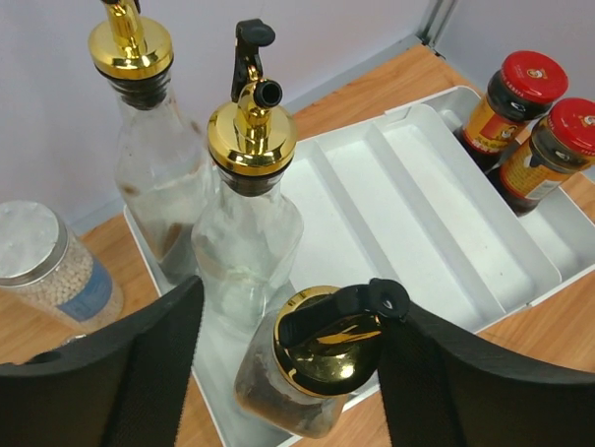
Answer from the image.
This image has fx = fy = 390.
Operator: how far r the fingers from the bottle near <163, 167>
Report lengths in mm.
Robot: Approximately 114 millimeters.
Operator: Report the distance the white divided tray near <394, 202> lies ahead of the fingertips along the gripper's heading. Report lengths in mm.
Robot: The white divided tray near <394, 202>: 248 millimeters.
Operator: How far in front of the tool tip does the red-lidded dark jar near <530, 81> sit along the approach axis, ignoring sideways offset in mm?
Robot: That'd be 281 millimeters.
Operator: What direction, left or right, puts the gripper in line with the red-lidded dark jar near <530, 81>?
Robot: Pretty sure it's right.
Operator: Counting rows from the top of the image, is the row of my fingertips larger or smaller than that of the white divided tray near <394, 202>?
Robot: The row number is larger for the fingertips.
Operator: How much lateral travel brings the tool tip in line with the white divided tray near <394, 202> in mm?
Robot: About 128 millimeters to the right, I think.
